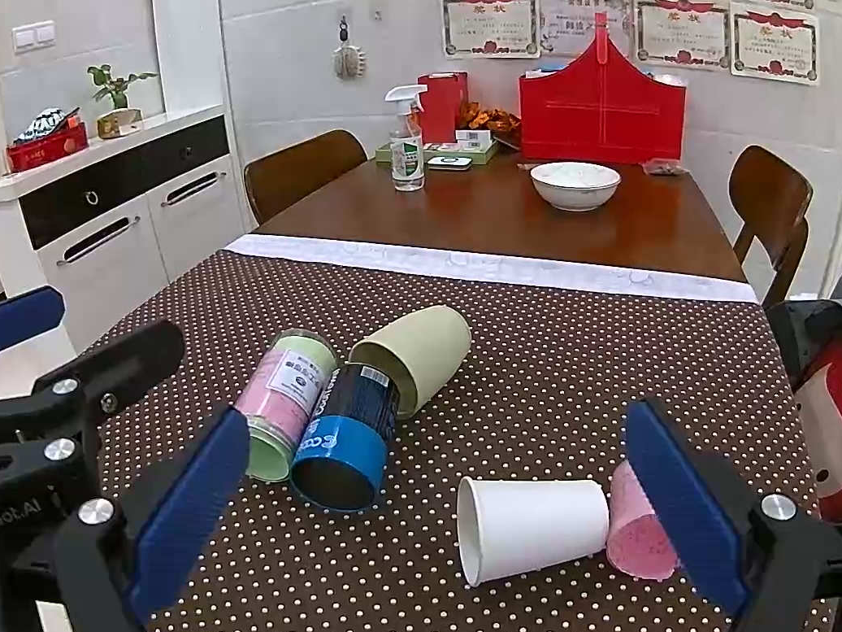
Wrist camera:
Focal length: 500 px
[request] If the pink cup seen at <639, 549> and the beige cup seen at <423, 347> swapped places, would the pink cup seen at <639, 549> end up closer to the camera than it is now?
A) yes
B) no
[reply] B)
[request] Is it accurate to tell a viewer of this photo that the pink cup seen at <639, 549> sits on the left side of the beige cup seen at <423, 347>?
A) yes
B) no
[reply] B)
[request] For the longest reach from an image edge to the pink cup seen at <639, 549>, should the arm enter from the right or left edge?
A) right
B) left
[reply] B)
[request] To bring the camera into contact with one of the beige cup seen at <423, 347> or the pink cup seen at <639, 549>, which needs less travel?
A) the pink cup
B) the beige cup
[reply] A)
